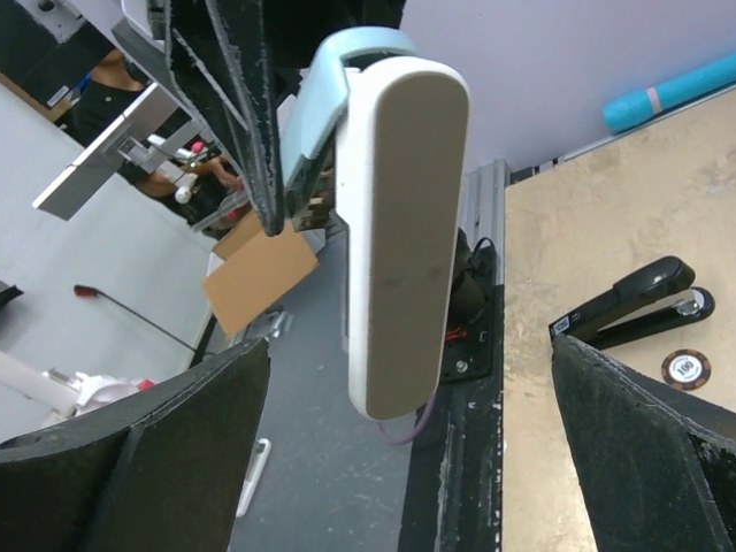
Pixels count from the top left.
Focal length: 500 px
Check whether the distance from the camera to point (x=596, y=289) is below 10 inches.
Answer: No
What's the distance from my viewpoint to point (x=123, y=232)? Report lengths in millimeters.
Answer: I'd say 2809 millimeters.
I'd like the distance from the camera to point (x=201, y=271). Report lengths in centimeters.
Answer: Approximately 307.4 centimeters.
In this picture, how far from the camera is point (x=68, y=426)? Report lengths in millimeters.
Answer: 86 millimeters, roughly.
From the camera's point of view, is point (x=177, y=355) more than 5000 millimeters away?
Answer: No
